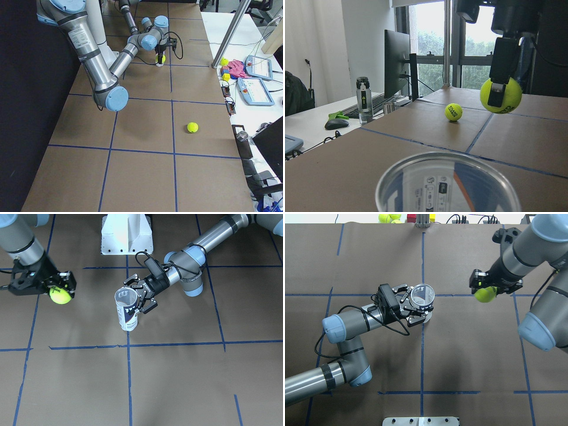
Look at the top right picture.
Work out how far pixel x=318, y=63 is from the camera's viewpoint. Answer in inches. Answer in a sentence. -> The distance from the camera to pixel x=318, y=63 comes out to 92.2 in.
Tell me how much more distant pixel x=522, y=130 is than pixel x=295, y=169. Answer in inches. Answer in a sentence. -> The camera's distance to pixel x=522, y=130 is greater than its distance to pixel x=295, y=169 by 7.9 in.
depth of pixel x=380, y=161
Answer in inches. Answer in a sentence. -> The distance from the camera to pixel x=380, y=161 is 20.6 in.
